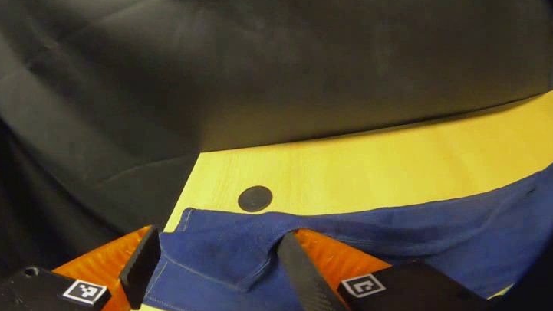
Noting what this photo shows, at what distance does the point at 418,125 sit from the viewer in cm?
43.6

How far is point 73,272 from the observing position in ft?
0.207

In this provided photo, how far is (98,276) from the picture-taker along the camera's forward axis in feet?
0.223

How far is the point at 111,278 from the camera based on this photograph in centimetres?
7.0

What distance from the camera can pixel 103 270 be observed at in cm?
7.3

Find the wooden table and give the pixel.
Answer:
[377,154]

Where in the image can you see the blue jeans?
[416,230]
